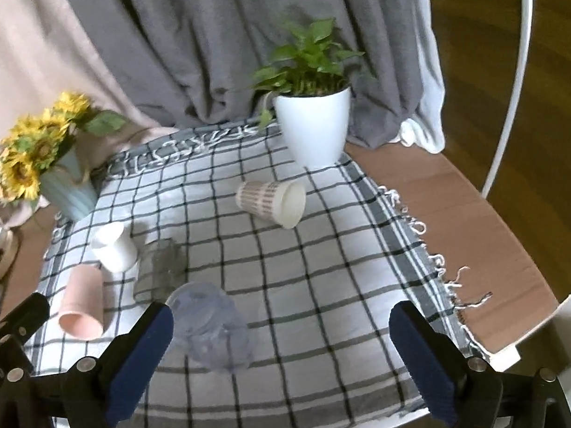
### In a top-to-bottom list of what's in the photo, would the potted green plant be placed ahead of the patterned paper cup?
yes

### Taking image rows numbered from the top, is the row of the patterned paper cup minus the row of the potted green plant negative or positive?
positive

